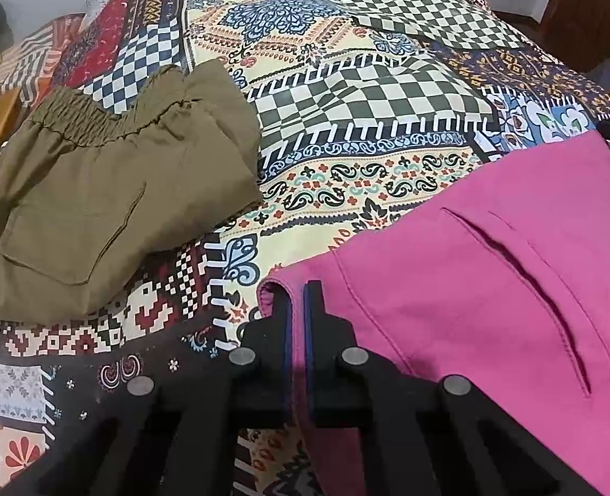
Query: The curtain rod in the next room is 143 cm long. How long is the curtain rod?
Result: The curtain rod is 143 cm long.
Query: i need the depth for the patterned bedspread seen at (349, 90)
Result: About 20.6 cm.
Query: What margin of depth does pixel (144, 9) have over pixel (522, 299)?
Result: About 21.6 cm.
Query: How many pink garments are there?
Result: There is one pink garment.
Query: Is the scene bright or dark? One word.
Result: Bright
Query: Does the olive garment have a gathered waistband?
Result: Yes, its waistband is gathered.
